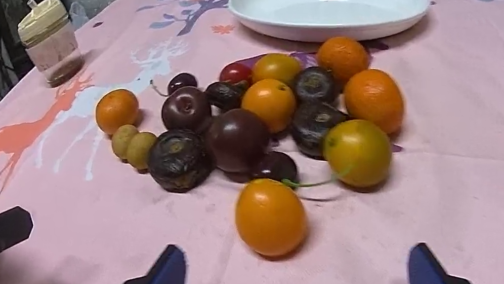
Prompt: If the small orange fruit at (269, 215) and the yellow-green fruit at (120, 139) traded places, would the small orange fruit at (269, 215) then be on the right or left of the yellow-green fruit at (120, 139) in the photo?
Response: left

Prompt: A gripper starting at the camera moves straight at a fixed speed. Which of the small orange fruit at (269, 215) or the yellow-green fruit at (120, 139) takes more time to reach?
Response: the yellow-green fruit

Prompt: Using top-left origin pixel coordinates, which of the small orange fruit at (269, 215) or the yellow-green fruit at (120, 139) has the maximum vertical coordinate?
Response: the small orange fruit

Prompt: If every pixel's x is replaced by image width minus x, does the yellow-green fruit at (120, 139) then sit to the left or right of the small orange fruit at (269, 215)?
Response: right

